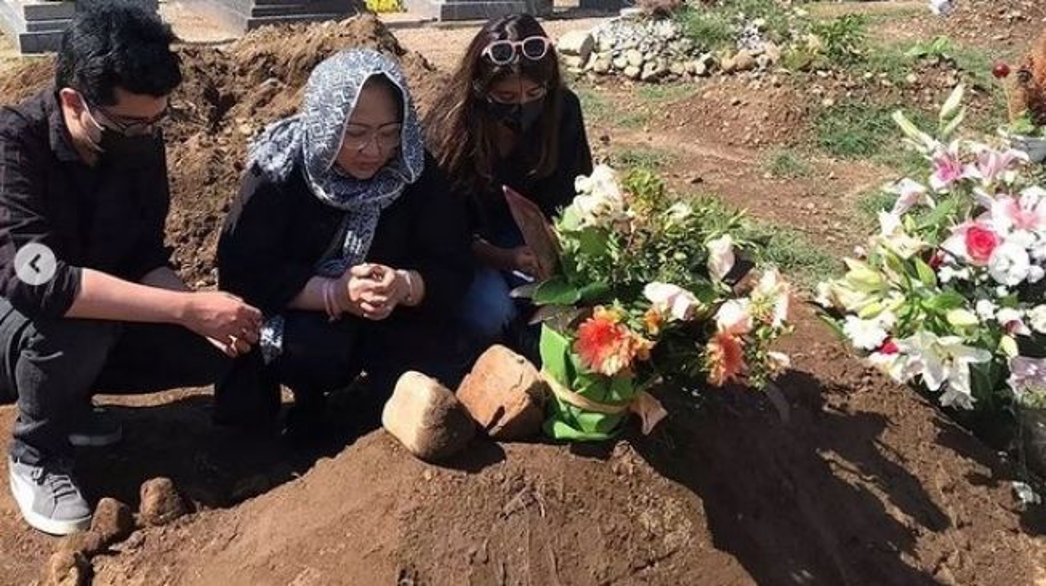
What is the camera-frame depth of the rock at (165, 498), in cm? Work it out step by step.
Edge pixels: (162, 476), (162, 524)
Physical size parallel to the image plane ≈ 11.4 cm
Size in pixels = 524 − 476 = 48 px
Focal length ≈ 1190 px
Depth = focal length × physical size / size in pixels = 1190 × 11.4 / 48 = 282.6 cm
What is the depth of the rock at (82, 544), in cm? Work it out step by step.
Edge pixels: (64, 538), (103, 549)
Physical size parallel to the image plane ≈ 9.1 cm
Size in pixels = √((103 − 64)² + (549 − 538)²) = 41 px
Depth = focal length × physical size / size in pixels = 1190 × 9.1 / 41 = 264.1 cm
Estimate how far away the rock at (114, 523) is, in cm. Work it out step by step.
Edge pixels: (108, 497), (108, 544)
Physical size parallel to the image plane ≈ 10.9 cm
Size in pixels = 544 − 497 = 47 px
Depth = focal length × physical size / size in pixels = 1190 × 10.9 / 47 = 276.0 cm
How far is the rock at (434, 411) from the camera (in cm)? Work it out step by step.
Edge pixels: (392, 389), (467, 447)
Physical size parallel to the image plane ≈ 20.3 cm
Size in pixels = √((467 − 392)² + (447 − 389)²) = 95 px
Depth = focal length × physical size / size in pixels = 1190 × 20.3 / 95 = 254.3 cm
